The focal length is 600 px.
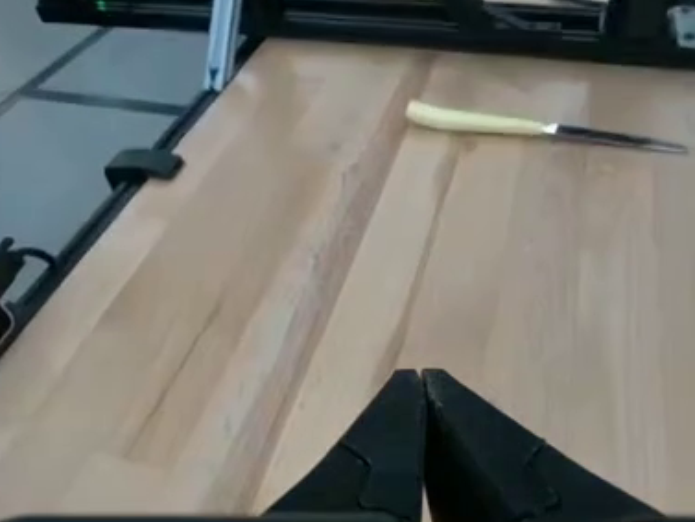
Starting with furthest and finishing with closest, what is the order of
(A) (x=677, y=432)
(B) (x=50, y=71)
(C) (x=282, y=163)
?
(B) (x=50, y=71) > (C) (x=282, y=163) > (A) (x=677, y=432)

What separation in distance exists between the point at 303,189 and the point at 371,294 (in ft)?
0.39

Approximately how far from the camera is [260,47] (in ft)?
2.02

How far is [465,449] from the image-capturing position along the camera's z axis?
7.2 centimetres

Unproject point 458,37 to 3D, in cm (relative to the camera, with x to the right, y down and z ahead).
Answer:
(10.5, -21.1, 57.2)

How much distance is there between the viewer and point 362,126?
499 mm

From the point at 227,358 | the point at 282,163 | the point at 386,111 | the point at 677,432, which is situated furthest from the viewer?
the point at 386,111

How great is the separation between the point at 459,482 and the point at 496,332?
27.5 cm

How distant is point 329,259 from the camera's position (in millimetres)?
391

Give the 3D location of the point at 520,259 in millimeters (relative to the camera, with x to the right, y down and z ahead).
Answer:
(111, -1, 380)

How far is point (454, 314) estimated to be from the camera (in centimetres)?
35.1

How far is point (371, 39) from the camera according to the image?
597 mm

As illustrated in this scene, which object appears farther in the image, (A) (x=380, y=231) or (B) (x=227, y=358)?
(A) (x=380, y=231)

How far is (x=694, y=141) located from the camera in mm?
453

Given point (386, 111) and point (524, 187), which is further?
point (386, 111)

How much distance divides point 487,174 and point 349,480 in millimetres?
403

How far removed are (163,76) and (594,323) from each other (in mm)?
2296

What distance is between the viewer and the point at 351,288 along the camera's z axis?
14.66 inches

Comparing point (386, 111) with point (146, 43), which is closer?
point (386, 111)

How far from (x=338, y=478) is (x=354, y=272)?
1.042 feet

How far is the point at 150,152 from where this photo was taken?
0.48 metres

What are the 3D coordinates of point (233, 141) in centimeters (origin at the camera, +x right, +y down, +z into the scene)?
(-9.4, -9.8, 49.7)

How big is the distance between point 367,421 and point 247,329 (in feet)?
0.92
